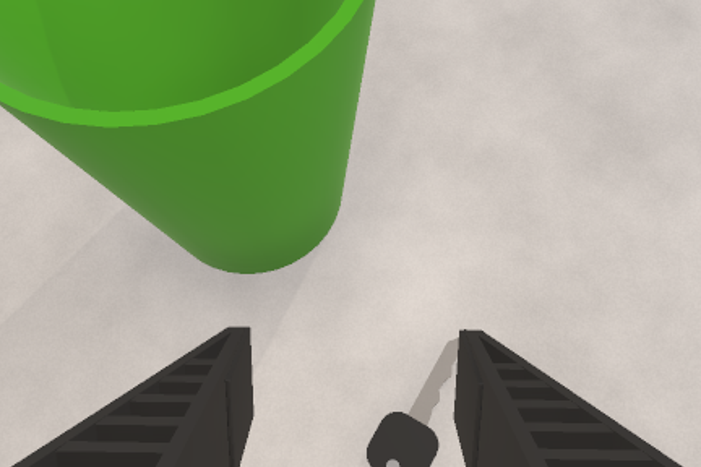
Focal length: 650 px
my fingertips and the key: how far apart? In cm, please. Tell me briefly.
Distance from the claw tips to the key is estimated at 8.8 cm.
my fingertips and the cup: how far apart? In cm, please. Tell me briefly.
Distance from the claw tips to the cup is estimated at 13.1 cm.
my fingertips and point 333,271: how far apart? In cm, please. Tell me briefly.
Distance from the claw tips to point 333,271 is estimated at 10.3 cm.
